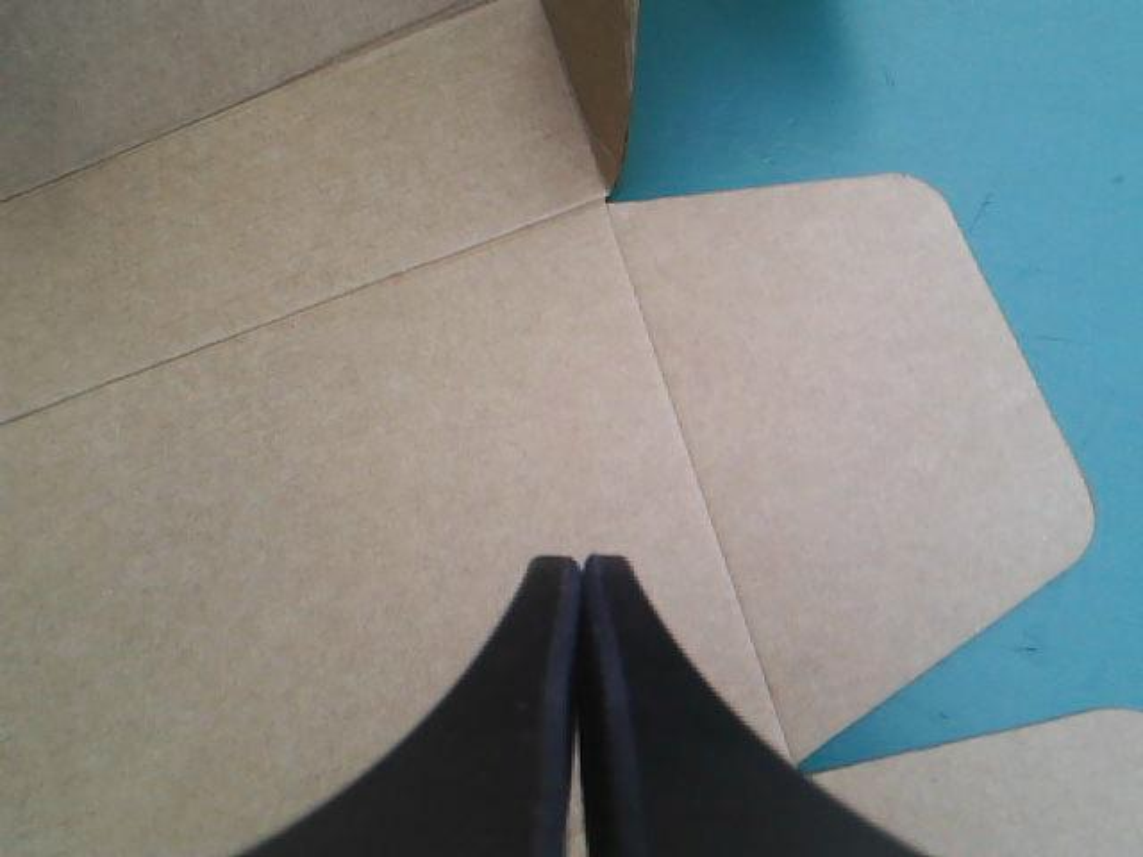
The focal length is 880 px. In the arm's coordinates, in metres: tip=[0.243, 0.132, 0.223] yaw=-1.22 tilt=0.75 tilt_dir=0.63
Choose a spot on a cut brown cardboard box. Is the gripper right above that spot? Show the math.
Cut brown cardboard box: at (347, 356)
Going straight down, the gripper lands at: (690, 666)
Error right in the picture ≈ -0.113 m
Error up in the picture ≈ 0.100 m
Picture right, in the arm's axes = (cos(yaw), sin(yaw)) = (cos(-1.22), sin(-1.22)) = (0.344, -0.939)
Picture up, in the arm's axes = (-sin(yaw), cos(yaw)) = (0.939, 0.344)
Move = error right × picture right + error up × picture up = -0.113 × (0.344, -0.939) + 0.100 × (0.939, 0.344) = (0.055, 0.141) m
New position = tip + move = (0.243, 0.132) + (0.055, 0.141) = (0.298, 0.273) m
Length of the move = √(0.055² + 0.141²) = 0.151 m
Lined up (within 0.02 m)? 0.151 ≥ 0.02, so no
